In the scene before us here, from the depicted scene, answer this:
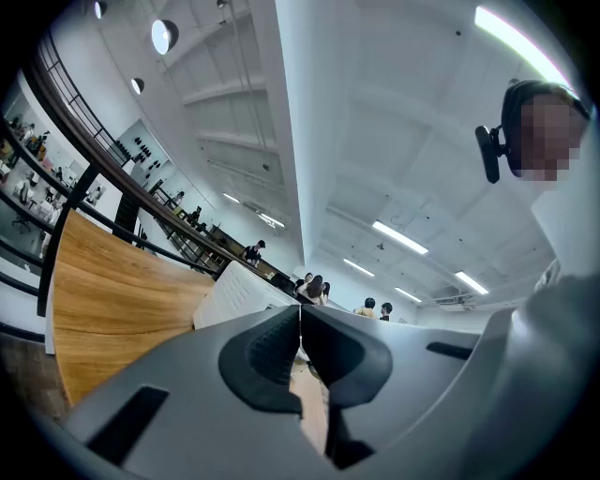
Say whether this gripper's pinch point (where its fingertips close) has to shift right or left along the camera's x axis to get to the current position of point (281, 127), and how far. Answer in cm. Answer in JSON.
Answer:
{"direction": "left", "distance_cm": 16.5}

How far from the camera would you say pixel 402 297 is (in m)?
4.959

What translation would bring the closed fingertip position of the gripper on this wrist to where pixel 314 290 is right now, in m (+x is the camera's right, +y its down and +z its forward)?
(0.277, 0.926, 2.377)

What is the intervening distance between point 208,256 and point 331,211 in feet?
12.312

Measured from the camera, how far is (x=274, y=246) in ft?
18.832

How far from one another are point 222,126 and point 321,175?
141.63 inches

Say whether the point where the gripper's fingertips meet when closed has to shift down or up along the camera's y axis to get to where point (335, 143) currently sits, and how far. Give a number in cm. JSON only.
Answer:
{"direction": "up", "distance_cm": 164.1}

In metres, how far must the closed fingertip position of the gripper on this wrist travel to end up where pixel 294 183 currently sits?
1.779

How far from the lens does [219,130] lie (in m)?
3.492

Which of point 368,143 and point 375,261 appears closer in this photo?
point 368,143

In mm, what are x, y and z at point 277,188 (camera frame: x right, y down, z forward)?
(-673, -1540, 4408)

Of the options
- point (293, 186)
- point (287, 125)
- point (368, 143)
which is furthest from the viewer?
point (368, 143)

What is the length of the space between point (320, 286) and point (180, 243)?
396.6cm

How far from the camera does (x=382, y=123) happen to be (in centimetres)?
173.0

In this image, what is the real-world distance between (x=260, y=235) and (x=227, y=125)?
418.1 centimetres

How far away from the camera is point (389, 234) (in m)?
2.375

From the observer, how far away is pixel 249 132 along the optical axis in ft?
10.147

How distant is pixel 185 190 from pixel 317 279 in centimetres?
622.8

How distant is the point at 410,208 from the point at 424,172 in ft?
2.938

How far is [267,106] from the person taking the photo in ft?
7.442

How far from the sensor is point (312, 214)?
10.013 feet

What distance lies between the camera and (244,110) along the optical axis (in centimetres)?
256.2

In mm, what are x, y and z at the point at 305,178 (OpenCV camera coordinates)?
(85, -792, 1848)

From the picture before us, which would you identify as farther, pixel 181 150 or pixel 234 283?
pixel 181 150

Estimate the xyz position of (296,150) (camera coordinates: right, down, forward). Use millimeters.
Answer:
(-22, -894, 1338)

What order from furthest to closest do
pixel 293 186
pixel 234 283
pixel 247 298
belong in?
pixel 293 186, pixel 234 283, pixel 247 298

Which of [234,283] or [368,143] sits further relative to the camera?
[368,143]
